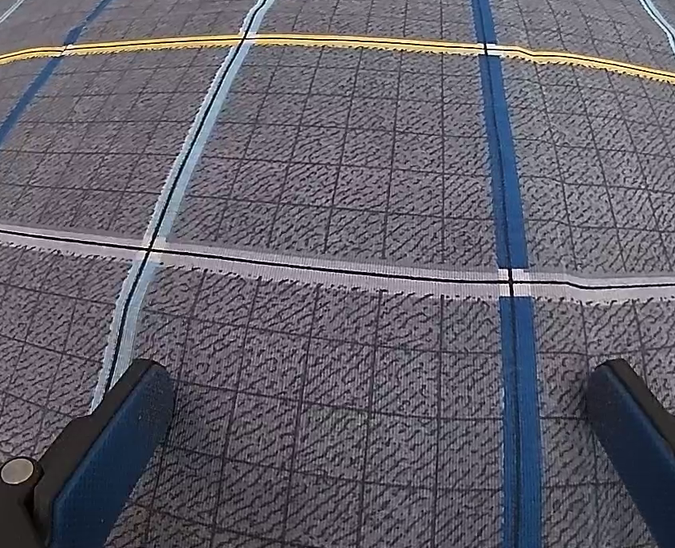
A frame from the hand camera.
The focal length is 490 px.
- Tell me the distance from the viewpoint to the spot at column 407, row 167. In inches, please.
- 5.8in
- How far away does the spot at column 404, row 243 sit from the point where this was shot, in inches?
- 5.3in
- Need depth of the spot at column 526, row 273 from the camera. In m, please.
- 0.127m
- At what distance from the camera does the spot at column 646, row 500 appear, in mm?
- 73mm
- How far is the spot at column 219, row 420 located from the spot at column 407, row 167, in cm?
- 9.2cm
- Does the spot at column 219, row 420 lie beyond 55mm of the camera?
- yes
